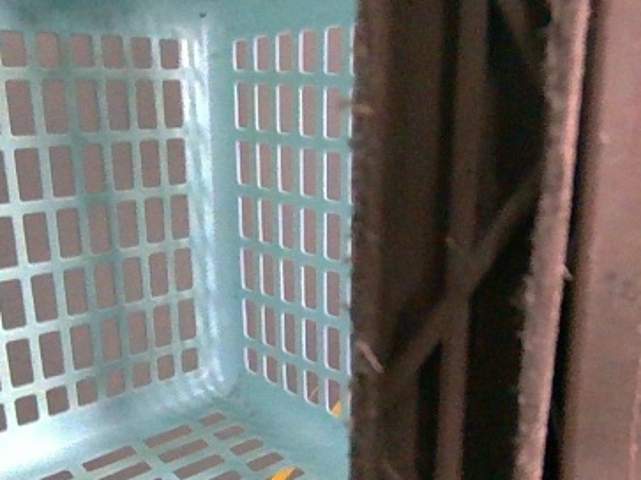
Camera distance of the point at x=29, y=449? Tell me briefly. 0.333 meters.
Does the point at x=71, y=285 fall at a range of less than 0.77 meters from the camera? yes
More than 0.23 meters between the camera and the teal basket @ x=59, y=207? yes
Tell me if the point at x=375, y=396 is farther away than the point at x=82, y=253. no
